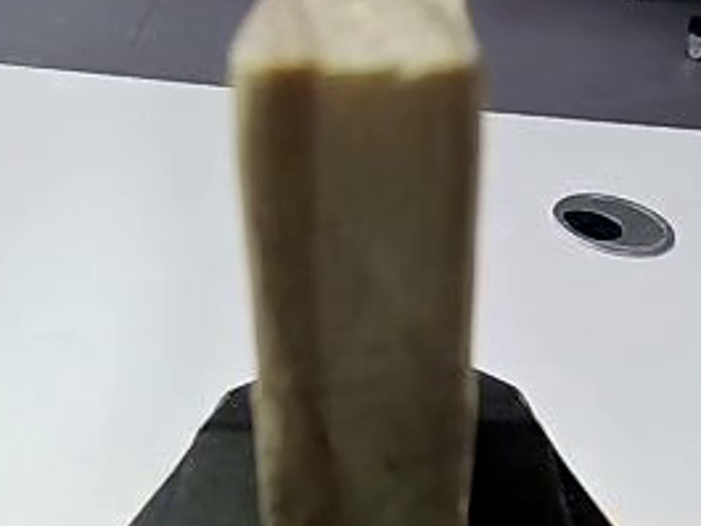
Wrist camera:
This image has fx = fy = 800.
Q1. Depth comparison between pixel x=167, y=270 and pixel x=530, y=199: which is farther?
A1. Pixel x=530, y=199 is the farther one.

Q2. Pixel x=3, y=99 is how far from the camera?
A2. I'd estimate 43.6 cm.

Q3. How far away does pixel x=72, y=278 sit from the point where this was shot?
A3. The depth is 30.9 cm.

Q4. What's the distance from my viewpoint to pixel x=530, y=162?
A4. Looks like 43.7 cm.

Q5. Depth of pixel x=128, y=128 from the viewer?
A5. Close to 42.0 cm.

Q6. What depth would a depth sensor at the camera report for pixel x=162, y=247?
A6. About 33.3 cm.

